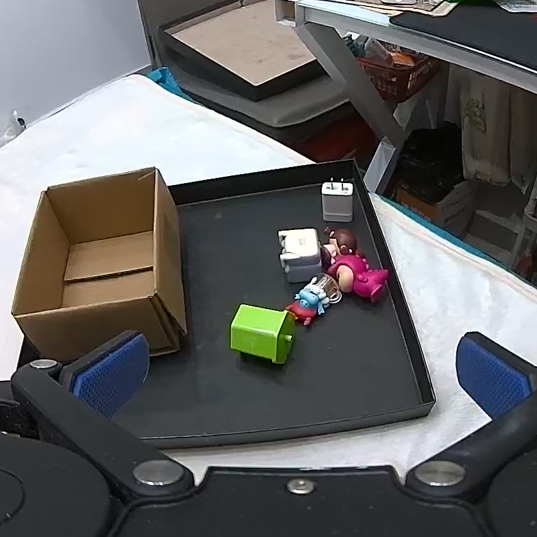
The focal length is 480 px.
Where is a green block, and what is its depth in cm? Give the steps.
Position in the image: (262, 334)
Edge pixels: (230, 329), (293, 339)
Apparent span = sqrt((293 - 230)^2 + (339 - 329)^2) = 64 px
True span: about 6.1 cm
Distance from the camera = focal length * true span / apparent span = 480 * 6.1 / 64 = 45.8 cm
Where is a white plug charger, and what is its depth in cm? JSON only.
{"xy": [337, 201], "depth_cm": 57.2}
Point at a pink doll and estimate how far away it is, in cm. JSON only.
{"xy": [355, 272], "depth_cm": 50.1}
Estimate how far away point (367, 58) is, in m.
0.788
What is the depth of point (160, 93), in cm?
88.4
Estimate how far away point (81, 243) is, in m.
0.579
